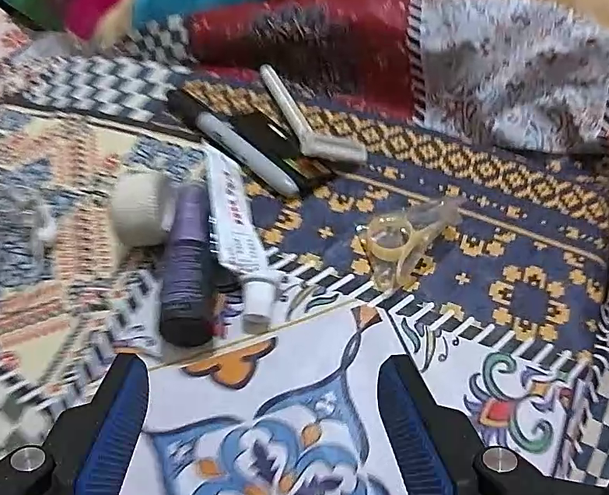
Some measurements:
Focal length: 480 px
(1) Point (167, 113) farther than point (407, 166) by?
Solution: Roughly 4.3 cm.
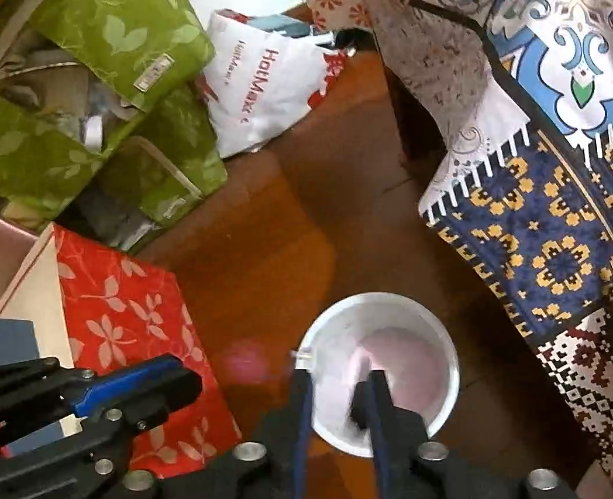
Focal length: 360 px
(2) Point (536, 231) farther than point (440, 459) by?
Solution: Roughly 12.6 cm.
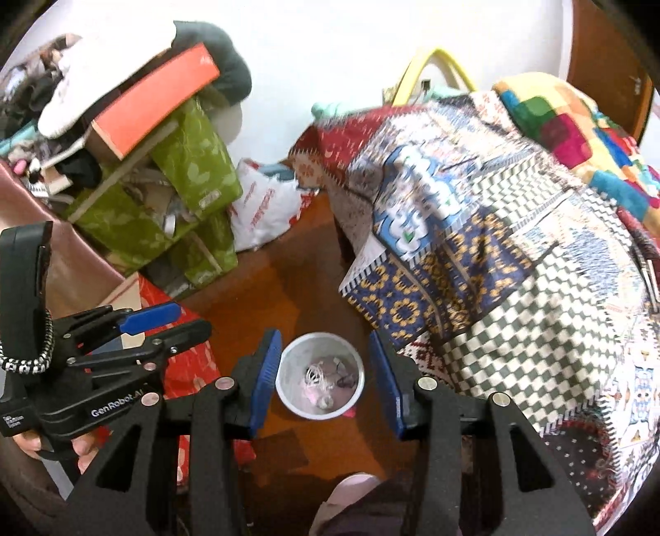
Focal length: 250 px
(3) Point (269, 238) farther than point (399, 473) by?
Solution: Roughly 43.7 cm.
